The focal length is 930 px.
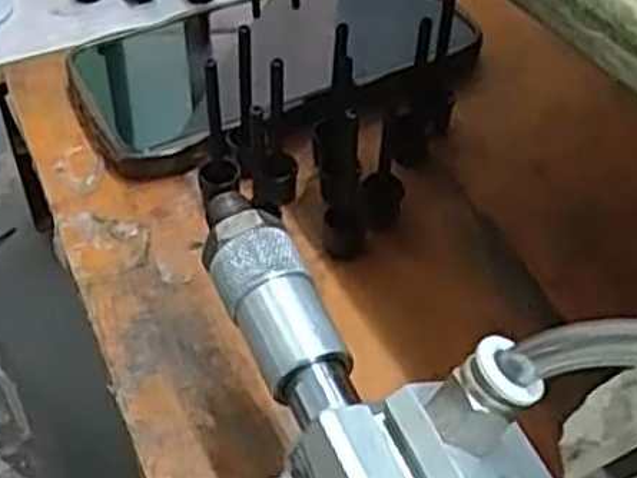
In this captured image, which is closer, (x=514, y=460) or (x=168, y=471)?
(x=514, y=460)

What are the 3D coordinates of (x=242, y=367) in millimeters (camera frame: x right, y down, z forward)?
(-25, 42, 304)

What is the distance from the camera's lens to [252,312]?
233mm

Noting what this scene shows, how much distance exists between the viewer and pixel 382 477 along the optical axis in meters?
0.177

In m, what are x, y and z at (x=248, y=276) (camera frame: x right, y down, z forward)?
(-0.018, 0.010, 0.236)

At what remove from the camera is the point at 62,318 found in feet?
3.841

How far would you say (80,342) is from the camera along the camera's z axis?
45.35 inches

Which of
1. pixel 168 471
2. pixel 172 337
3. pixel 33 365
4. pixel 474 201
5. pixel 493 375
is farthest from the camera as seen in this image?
pixel 33 365

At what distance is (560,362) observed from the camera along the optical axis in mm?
174

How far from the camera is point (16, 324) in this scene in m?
1.166

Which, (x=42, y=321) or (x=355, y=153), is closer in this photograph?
(x=355, y=153)

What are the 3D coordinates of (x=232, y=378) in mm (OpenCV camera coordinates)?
(-28, 45, 300)

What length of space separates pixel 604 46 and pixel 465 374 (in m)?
0.075

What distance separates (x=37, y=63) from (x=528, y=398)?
295mm

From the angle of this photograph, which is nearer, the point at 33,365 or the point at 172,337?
the point at 172,337

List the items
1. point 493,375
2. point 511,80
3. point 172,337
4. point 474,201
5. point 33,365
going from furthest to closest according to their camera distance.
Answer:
1. point 33,365
2. point 511,80
3. point 474,201
4. point 172,337
5. point 493,375

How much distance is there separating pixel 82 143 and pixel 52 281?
0.877m

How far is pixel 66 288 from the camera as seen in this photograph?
3.906ft

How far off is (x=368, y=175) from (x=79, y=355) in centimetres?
87.6

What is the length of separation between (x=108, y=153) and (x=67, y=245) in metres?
0.044

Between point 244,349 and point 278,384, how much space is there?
0.085 meters

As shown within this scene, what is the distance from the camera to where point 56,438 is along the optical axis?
1103 millimetres

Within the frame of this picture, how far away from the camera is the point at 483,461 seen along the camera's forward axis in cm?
18.4
